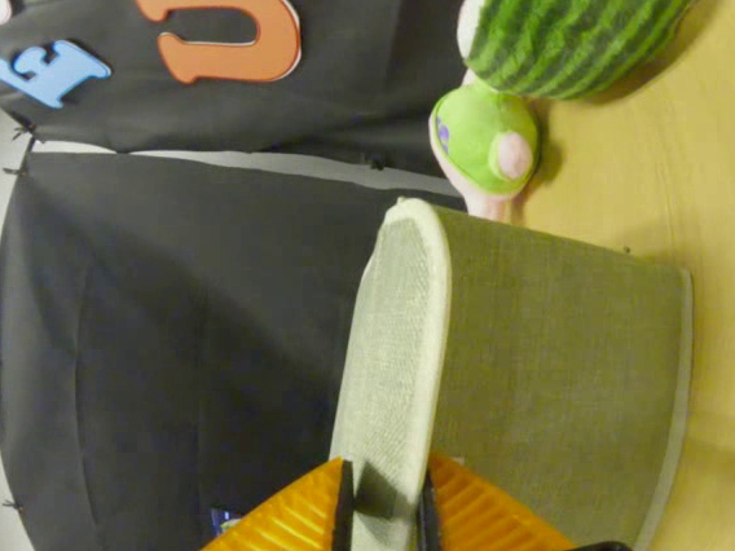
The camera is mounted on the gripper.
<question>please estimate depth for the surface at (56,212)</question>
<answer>93.3cm from the camera.</answer>
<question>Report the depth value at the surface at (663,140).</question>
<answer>23.0cm or so.</answer>
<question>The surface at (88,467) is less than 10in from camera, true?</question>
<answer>no</answer>
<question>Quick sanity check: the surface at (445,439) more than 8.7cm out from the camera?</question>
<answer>yes</answer>
